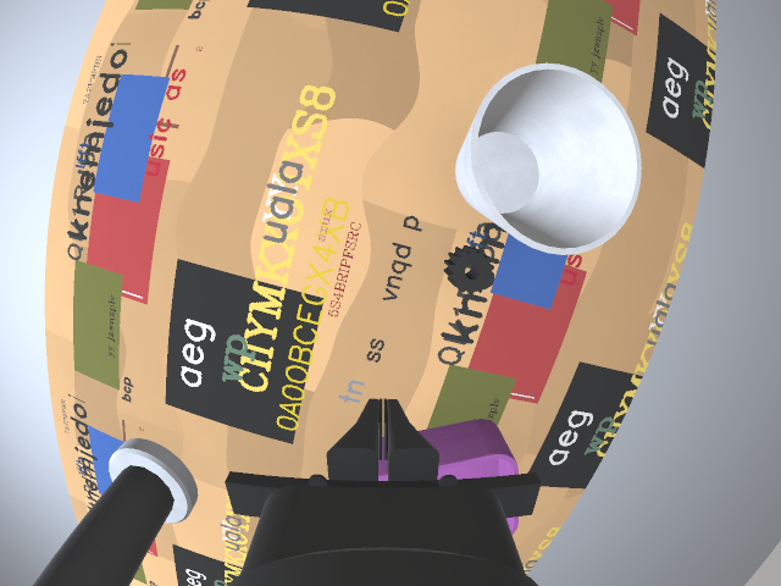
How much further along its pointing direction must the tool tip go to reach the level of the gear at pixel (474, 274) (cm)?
Close to 11.4 cm.
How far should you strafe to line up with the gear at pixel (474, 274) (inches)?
Something like 2.3 in to the right.
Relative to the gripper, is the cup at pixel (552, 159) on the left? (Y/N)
N
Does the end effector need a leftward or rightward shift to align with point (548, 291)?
Easy: right.
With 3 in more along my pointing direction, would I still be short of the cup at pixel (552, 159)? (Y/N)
Y
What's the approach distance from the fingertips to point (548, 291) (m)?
Still 0.128 m.
